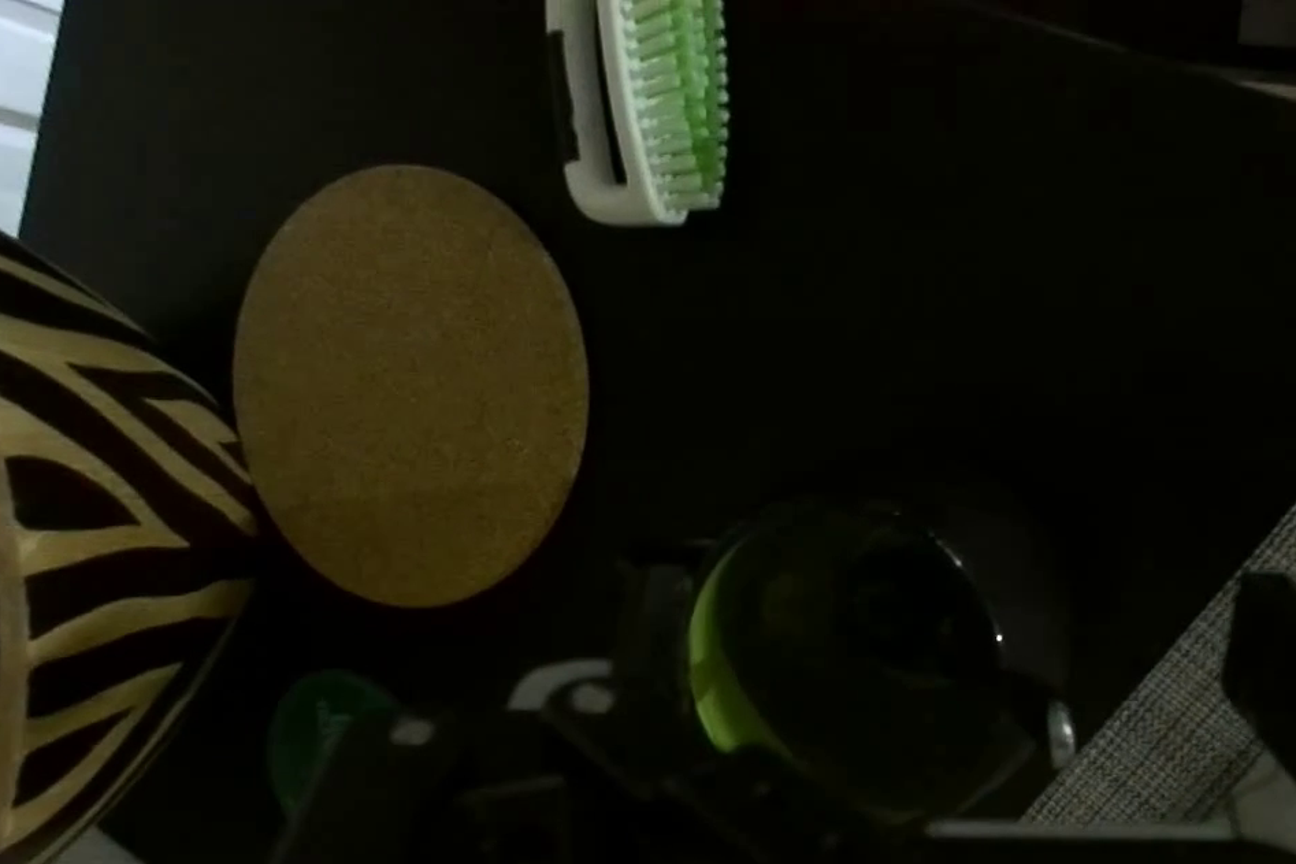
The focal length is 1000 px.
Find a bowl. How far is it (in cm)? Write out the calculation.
Location: (110, 507)
Edges: (73, 284), (73, 840)
Size in the image = 840 - 284 = 556 px
Actual size ≈ 20.3 cm
Distance = focal length * actual size / size in the image = 1000 * 20.3 / 556 = 36.5 cm
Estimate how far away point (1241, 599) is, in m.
0.157
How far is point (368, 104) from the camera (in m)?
0.424
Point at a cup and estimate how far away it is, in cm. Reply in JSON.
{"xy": [731, 670], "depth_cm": 28.6}
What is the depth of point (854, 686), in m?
0.330
